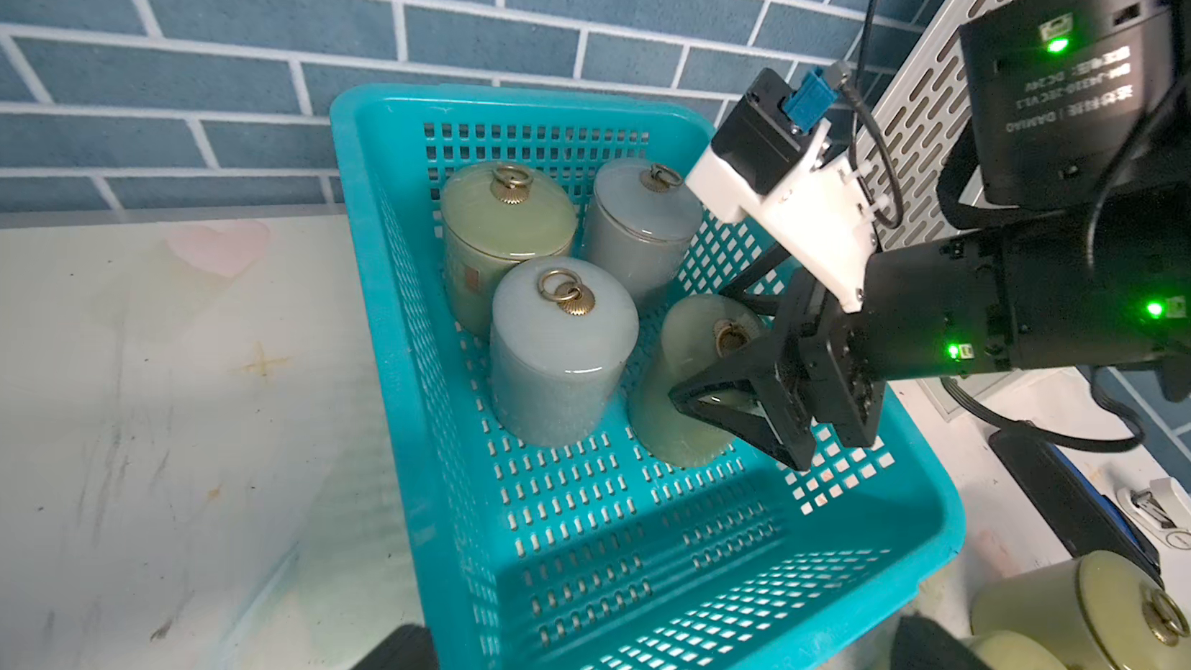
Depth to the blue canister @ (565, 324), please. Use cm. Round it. about 26 cm
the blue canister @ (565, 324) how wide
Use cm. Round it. about 8 cm
